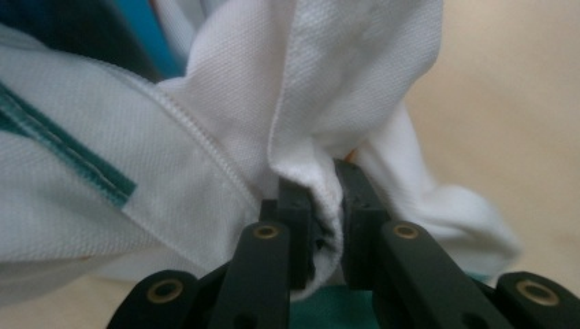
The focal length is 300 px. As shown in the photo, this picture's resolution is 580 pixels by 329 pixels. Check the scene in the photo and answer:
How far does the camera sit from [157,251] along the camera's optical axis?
0.103m

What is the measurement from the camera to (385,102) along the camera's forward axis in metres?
0.088

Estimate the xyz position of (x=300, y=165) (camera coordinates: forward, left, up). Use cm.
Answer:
(9.0, -0.3, 0.0)

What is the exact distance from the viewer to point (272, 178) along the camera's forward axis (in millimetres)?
107

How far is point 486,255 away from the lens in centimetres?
10.1

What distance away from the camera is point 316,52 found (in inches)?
2.87

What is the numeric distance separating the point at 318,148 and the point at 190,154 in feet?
0.134

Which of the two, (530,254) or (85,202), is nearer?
(85,202)

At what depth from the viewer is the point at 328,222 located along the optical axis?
0.084 m

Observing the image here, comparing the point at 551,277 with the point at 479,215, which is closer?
the point at 479,215

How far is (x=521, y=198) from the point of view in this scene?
5.28 inches

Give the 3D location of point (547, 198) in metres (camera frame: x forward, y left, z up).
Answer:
(0.134, -0.117, -0.015)

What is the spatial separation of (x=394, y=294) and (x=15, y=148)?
0.105 meters

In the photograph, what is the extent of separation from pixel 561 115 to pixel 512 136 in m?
0.028

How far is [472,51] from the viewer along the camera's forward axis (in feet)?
0.514

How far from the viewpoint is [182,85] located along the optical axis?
92 mm

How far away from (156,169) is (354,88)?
0.211 feet

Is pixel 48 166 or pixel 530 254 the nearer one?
pixel 48 166

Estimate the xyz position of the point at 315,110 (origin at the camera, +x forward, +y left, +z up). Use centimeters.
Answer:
(8.5, -0.7, 1.5)

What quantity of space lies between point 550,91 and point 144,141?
18.7 centimetres

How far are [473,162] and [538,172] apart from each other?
2.9cm
